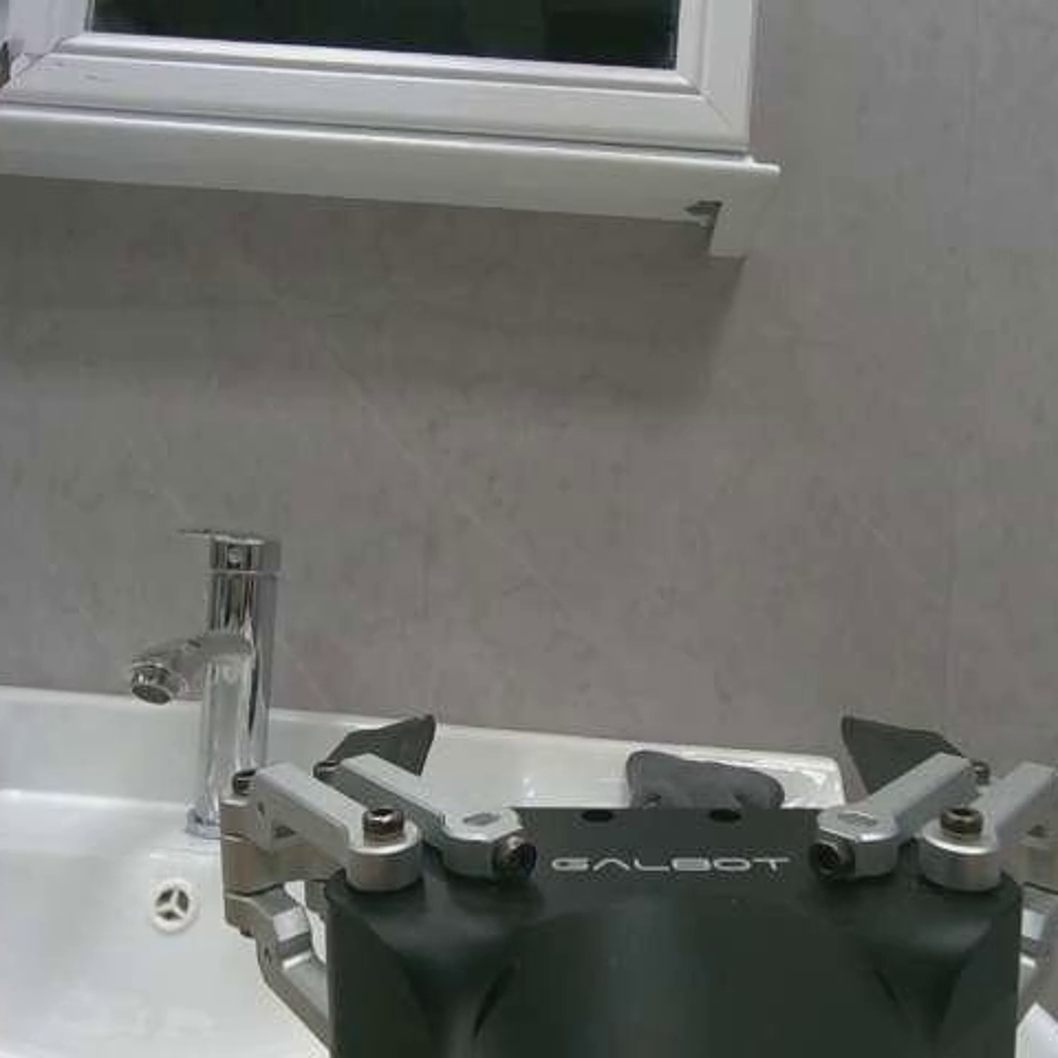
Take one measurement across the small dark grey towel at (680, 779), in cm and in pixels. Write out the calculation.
Physical size: about 9.9 cm
Edge pixels: (626, 777), (778, 785)
Size in the image = sqrt((778 - 626)^2 + (785 - 777)^2) = 152 px
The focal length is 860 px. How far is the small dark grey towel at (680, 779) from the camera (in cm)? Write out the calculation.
Depth = focal length * physical size / size in the image = 860 * 9.9 / 152 = 56.0 cm
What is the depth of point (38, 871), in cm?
50.6
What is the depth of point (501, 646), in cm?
63.2
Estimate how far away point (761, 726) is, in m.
0.63
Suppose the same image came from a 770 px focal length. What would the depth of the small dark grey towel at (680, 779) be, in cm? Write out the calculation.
Depth = focal length * physical size / size in the image = 770 * 9.9 / 152 = 50.2 cm
